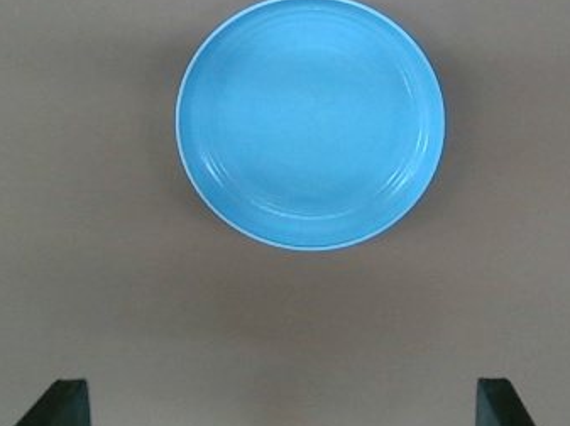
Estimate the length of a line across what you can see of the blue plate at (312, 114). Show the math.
Real size ≈ 19.7 cm
Edge pixels: (176, 121), (443, 121)
Apparent size = 443 − 176 = 267 px
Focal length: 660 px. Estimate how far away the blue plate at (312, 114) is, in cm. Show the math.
Depth = focal length × real size / apparent size = 660 × 19.7 / 267 = 48.7 cm
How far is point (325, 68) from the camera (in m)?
0.49
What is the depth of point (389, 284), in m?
0.55
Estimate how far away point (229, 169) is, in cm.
50.8
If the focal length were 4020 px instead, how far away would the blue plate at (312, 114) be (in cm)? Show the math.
Depth = focal length × real size / apparent size = 4020 × 19.7 / 267 = 296.6 cm
